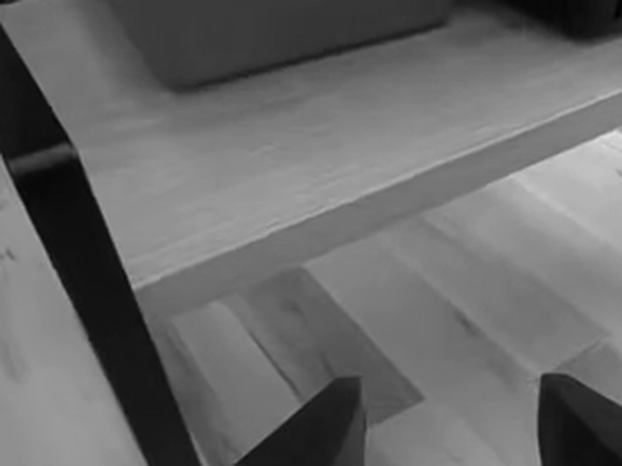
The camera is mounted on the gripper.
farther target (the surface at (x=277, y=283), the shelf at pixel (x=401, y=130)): the surface at (x=277, y=283)
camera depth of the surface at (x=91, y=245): 5 in
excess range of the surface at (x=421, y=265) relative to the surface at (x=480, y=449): 4 in
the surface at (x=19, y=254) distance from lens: 17 in
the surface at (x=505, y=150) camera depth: 7 in
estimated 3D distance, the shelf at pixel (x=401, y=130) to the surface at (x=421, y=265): 8 in
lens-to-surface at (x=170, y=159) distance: 7 in
